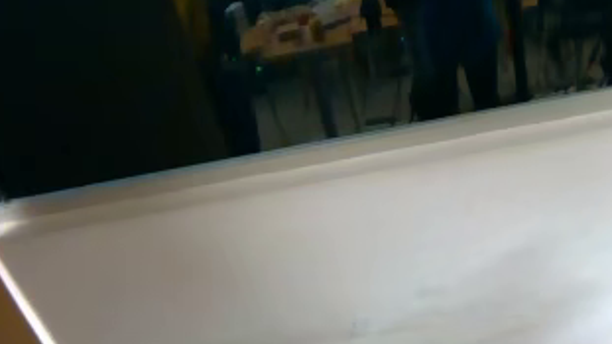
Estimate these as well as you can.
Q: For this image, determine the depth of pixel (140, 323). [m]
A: 0.905 meters
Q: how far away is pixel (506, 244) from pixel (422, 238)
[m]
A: 0.108 meters
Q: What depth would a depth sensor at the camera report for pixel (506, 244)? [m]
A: 0.782 meters
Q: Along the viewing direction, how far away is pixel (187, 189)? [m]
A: 0.809 meters
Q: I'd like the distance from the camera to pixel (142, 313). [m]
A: 0.897 meters
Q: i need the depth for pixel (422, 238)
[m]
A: 0.794 meters
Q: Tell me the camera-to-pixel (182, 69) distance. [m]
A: 0.859 meters
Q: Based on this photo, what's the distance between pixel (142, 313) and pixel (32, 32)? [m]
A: 0.385 meters
